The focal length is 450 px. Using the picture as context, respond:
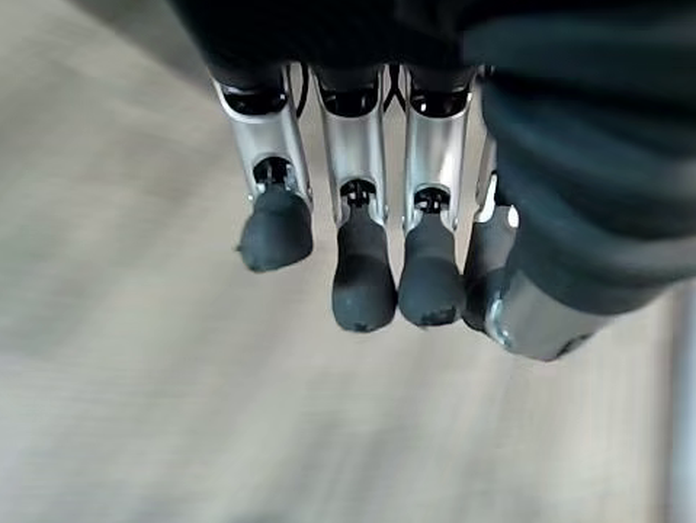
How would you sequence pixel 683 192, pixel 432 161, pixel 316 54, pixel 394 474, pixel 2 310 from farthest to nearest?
pixel 394 474
pixel 2 310
pixel 432 161
pixel 316 54
pixel 683 192

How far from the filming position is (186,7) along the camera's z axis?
84mm

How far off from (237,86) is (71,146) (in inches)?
24.76

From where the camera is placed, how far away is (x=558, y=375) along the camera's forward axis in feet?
2.86

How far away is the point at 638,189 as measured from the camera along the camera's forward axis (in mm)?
63

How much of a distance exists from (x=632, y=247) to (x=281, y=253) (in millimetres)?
101

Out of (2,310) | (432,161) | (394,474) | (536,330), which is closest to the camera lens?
(536,330)

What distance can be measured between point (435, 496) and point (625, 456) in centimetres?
47.7

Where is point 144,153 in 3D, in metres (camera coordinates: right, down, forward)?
(-0.282, -0.152, 0.686)

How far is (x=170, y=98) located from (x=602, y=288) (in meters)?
0.76

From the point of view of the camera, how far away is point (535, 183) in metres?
0.08

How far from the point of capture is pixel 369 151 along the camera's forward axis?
0.504 feet

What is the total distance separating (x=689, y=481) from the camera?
838 millimetres

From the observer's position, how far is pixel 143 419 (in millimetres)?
572

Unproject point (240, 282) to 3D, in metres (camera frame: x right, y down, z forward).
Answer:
(-0.151, 0.031, 0.673)

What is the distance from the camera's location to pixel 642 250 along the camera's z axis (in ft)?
0.24

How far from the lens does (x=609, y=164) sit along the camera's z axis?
0.06 m

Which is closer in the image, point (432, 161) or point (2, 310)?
point (432, 161)

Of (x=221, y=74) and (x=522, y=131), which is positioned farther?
(x=221, y=74)

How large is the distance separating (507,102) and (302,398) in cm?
63.0

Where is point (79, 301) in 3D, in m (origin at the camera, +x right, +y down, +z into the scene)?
(-0.316, 0.048, 0.589)

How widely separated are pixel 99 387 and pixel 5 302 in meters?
0.14

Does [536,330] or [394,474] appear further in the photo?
[394,474]
